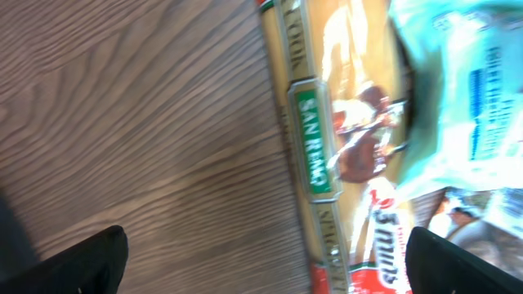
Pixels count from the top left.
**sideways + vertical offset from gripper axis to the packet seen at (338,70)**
right: 46 millimeters; up: 44 millimeters

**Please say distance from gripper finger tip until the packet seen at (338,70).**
111 millimeters

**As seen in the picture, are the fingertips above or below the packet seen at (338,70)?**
below

